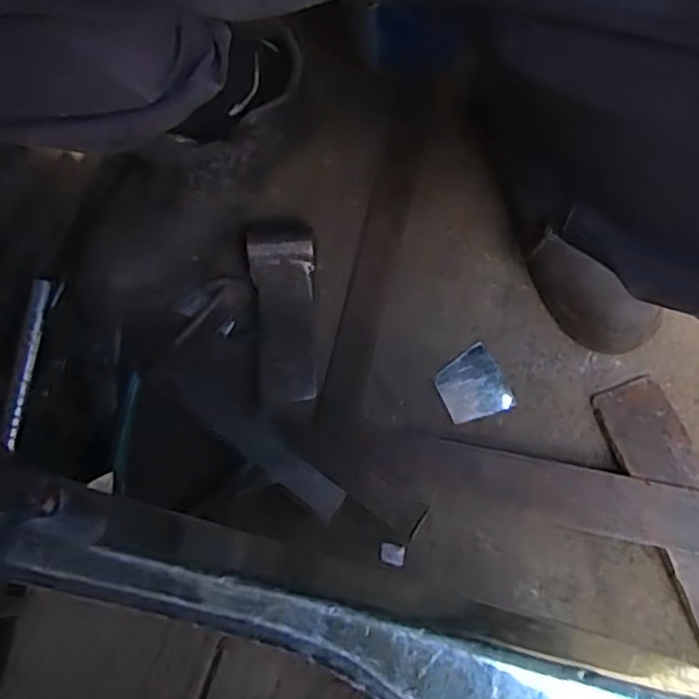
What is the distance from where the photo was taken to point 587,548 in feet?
1.943

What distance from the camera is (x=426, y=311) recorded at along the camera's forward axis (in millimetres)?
640

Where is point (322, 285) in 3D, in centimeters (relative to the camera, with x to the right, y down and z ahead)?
(-2.4, -6.2, 64.9)

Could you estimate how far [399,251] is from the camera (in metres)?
0.650

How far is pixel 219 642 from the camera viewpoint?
0.303 metres

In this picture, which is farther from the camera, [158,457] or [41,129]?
[158,457]

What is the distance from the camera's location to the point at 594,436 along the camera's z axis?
60.2cm

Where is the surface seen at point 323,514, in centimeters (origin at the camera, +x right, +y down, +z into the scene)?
(-1.9, 13.4, 58.0)

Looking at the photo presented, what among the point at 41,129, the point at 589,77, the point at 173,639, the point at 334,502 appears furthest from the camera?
the point at 334,502

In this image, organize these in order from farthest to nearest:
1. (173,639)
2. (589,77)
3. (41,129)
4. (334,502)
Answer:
(334,502)
(41,129)
(173,639)
(589,77)

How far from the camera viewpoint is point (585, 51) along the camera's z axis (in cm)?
26.3

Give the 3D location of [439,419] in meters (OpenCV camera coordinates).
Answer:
(0.082, 0.062, 0.617)

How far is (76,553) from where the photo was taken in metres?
0.307

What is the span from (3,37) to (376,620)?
311 mm

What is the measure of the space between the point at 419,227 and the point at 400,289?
0.063 meters

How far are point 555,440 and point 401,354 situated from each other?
0.524 ft

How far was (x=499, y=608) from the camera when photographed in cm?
58.0

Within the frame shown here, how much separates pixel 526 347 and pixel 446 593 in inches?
8.89

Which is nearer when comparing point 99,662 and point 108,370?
point 99,662

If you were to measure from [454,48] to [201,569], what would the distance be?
0.519 m

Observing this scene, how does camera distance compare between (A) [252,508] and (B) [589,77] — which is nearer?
(B) [589,77]

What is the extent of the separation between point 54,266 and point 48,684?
444 millimetres

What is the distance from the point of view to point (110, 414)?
0.625 m
